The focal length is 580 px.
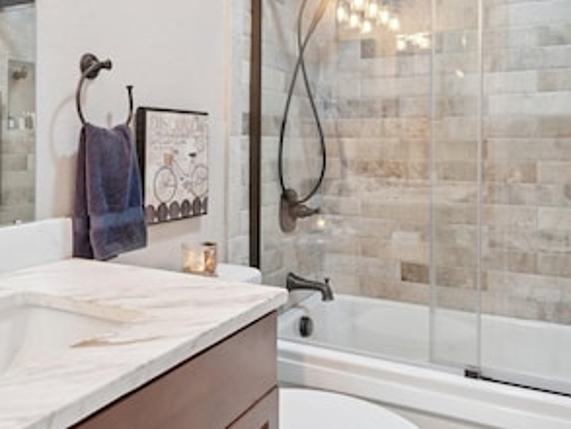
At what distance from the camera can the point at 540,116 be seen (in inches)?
99.4

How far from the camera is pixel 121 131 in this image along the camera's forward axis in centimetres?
158

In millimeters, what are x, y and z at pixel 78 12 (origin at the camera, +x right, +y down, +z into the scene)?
(-560, -546, 1483)

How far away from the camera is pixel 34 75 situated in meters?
1.36

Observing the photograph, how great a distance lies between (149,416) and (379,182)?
7.01 ft

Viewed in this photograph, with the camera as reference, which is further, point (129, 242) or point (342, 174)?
point (342, 174)

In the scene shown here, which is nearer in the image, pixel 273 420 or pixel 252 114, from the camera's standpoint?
pixel 273 420

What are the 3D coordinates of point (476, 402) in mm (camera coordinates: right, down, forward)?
(571, 561, 1844)

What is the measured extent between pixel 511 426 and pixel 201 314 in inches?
47.3

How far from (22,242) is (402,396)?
126 centimetres

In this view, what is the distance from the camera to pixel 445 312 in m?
2.39

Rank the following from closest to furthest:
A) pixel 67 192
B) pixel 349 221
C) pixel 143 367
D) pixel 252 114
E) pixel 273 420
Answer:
pixel 143 367
pixel 273 420
pixel 67 192
pixel 252 114
pixel 349 221

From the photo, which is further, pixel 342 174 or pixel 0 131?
pixel 342 174

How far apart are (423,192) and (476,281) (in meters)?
0.46

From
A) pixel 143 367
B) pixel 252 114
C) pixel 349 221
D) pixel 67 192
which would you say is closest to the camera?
pixel 143 367

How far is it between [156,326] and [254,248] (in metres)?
1.50

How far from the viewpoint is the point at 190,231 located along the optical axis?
2049 millimetres

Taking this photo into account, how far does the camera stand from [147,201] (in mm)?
1777

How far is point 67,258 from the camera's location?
4.83 ft

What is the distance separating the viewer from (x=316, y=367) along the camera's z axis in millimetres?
2069

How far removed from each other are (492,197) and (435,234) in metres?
0.31

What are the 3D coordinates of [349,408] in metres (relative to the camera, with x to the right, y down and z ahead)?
(0.18, 0.55, 1.71)

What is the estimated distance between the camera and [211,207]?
2.16 meters
